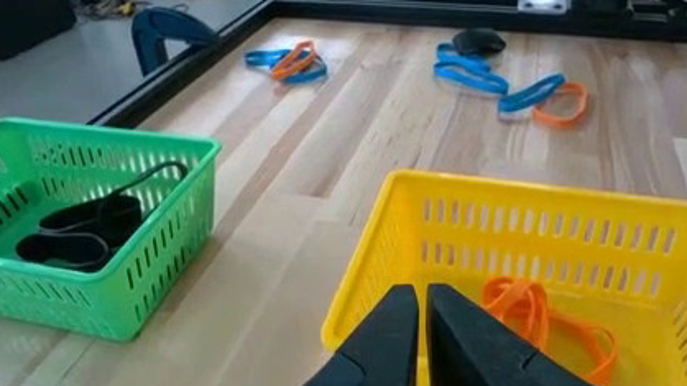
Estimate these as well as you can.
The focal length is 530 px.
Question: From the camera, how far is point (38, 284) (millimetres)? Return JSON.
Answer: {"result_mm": 232}

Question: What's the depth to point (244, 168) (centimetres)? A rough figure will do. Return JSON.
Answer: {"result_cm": 38}

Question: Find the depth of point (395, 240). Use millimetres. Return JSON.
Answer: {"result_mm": 253}

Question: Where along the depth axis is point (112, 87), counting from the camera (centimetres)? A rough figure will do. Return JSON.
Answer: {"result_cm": 273}

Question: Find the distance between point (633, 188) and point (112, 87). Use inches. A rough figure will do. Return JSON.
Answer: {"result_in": 110}

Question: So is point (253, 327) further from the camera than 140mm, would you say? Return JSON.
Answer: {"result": true}

